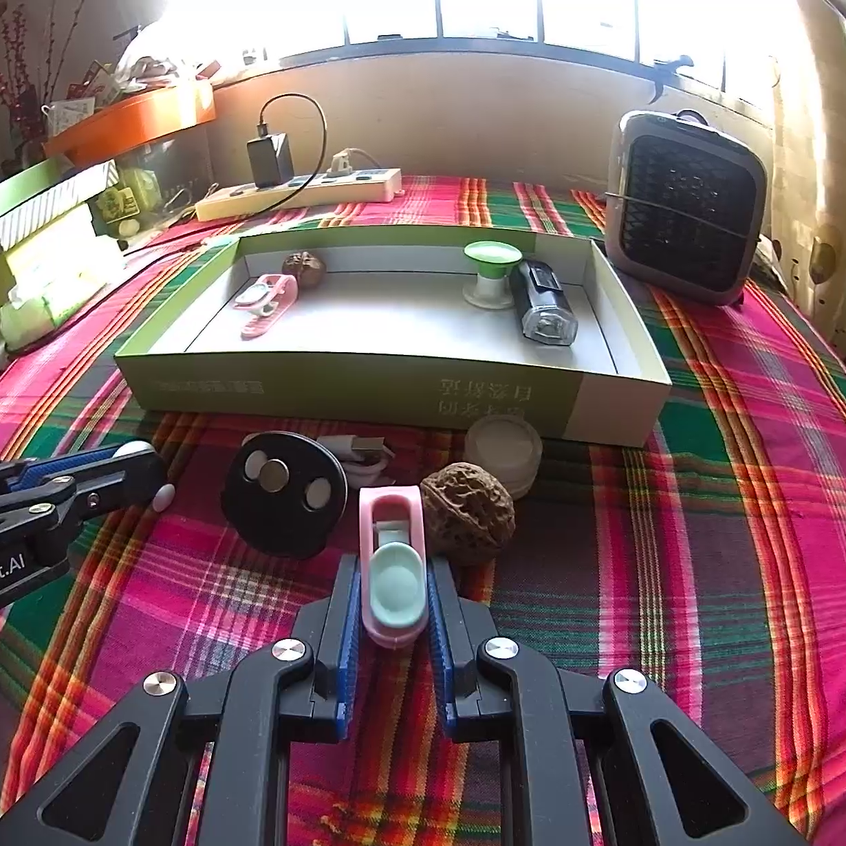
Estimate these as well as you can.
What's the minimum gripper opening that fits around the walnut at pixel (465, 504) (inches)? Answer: My estimate is 1.0 in.
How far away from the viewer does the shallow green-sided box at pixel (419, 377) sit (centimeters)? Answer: It's roughly 14.8 cm from the lens.
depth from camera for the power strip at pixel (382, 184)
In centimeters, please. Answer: It's about 37.8 cm away.
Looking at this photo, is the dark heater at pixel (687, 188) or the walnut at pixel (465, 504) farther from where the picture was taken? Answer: The dark heater is further away.
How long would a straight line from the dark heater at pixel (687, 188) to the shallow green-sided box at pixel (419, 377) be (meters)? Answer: Roughly 0.239 m.
